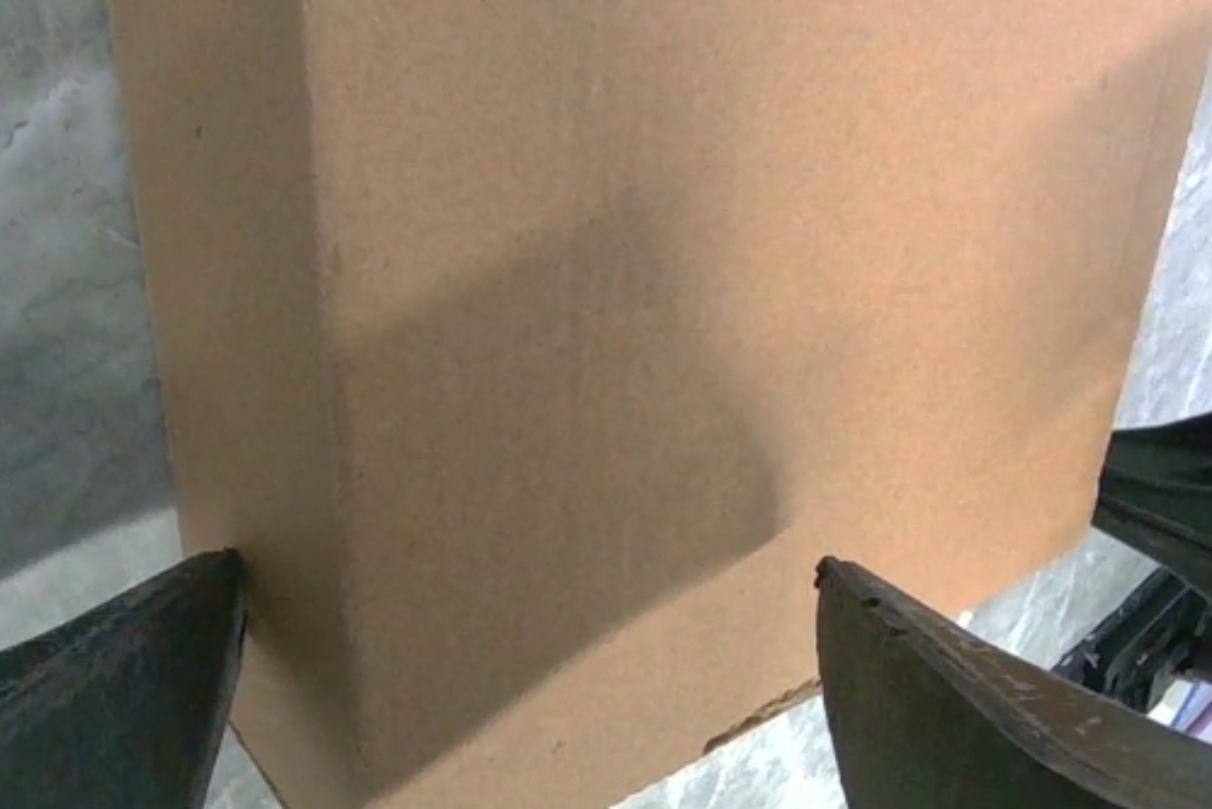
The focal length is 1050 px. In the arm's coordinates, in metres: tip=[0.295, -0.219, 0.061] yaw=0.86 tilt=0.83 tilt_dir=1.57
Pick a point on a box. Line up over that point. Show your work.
Box: pixel (654, 166)
Spot straight below the gripper: (527, 576)
Gap right in the picture: about 0.007 m
Gap up in the picture: about 0.058 m
Picture right, in the arm's axes = (cos(yaw), sin(yaw)) = (cos(0.86), sin(0.86)) = (0.652, 0.758)
Picture up, in the arm's axes = (-sin(yaw), cos(yaw)) = (-0.758, 0.652)
Move = gap right * picture right + gap up * picture up = 0.007 * (0.652, 0.758) + 0.058 * (-0.758, 0.652) = (-0.039, 0.043) m
New position = tip + move = (0.295, -0.219) + (-0.039, 0.043) = (0.256, -0.176) m
Length of the move = sqrt((-0.039)^2 + 0.043^2) = 0.058 m
Lined up already (within 0.02 m)? 0.058 >= 0.02, so no
